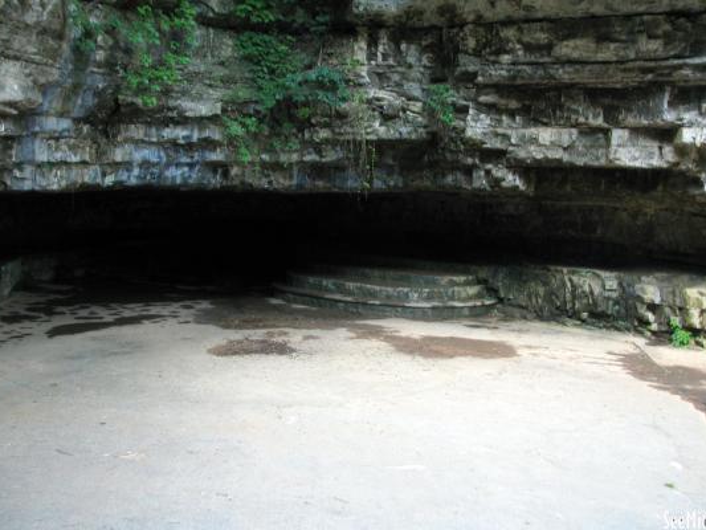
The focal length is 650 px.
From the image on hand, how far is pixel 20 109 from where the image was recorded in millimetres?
7778

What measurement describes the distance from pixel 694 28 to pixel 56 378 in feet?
29.0

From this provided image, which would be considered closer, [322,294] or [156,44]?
[156,44]

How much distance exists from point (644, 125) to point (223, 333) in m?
6.65

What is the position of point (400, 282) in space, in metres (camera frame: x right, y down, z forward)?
(0.86, 0.32, 11.68)

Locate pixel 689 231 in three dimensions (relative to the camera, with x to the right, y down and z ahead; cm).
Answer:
(562, -56, 1073)

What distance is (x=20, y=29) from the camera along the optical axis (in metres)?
7.37

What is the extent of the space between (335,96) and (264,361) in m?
4.61

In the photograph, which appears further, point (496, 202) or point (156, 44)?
point (496, 202)

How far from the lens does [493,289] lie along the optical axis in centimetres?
1164

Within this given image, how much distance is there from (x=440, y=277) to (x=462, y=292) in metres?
0.47

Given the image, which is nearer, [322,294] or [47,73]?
[47,73]

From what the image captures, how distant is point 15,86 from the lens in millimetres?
7515

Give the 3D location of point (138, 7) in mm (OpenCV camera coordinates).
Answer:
(-2902, -3486, 8832)

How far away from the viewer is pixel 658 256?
36.4ft

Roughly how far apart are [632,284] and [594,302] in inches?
26.1

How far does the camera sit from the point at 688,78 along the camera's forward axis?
866 centimetres

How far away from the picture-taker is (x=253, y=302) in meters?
11.6

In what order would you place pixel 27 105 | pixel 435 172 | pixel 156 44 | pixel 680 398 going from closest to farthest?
1. pixel 680 398
2. pixel 27 105
3. pixel 156 44
4. pixel 435 172

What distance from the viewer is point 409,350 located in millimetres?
8362

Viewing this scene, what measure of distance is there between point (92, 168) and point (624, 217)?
8.74 meters

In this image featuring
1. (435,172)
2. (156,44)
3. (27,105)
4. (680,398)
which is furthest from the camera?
(435,172)

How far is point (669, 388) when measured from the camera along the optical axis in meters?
6.92
